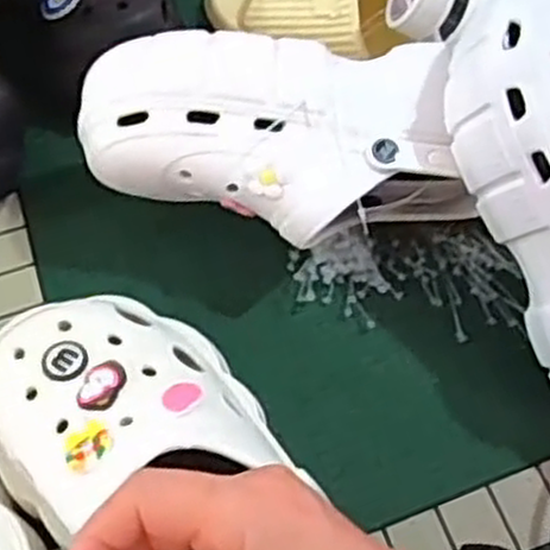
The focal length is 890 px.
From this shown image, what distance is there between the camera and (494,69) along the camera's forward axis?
0.455 metres

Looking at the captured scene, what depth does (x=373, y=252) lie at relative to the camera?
56.2cm

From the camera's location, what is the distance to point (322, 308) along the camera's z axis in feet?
1.809

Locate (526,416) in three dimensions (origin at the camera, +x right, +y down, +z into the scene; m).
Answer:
(0.145, 0.081, 0.508)

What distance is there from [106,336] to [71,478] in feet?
0.271

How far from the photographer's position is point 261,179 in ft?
1.610

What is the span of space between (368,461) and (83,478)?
0.551 ft

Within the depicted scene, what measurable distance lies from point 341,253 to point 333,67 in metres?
0.118

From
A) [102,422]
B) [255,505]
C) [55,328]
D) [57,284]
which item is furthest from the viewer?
[57,284]

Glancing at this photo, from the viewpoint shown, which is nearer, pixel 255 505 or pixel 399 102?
pixel 255 505

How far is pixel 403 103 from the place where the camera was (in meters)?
0.511

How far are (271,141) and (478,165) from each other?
11.6 centimetres

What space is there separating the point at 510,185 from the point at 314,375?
0.164 meters

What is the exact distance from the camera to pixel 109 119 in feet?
1.660

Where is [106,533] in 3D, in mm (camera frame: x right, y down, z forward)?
(-54, 83, 299)

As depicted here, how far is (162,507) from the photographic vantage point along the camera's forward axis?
0.969 feet

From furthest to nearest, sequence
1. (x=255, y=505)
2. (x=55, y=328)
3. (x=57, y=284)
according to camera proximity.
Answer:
1. (x=57, y=284)
2. (x=55, y=328)
3. (x=255, y=505)

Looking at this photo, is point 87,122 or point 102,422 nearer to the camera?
point 102,422

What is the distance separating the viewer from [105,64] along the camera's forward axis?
0.515 meters

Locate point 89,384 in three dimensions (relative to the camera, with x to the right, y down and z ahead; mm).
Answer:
(-90, 53, 448)

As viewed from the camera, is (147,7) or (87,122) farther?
(147,7)

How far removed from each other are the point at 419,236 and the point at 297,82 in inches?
5.30

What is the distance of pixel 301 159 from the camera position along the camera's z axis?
0.498 metres
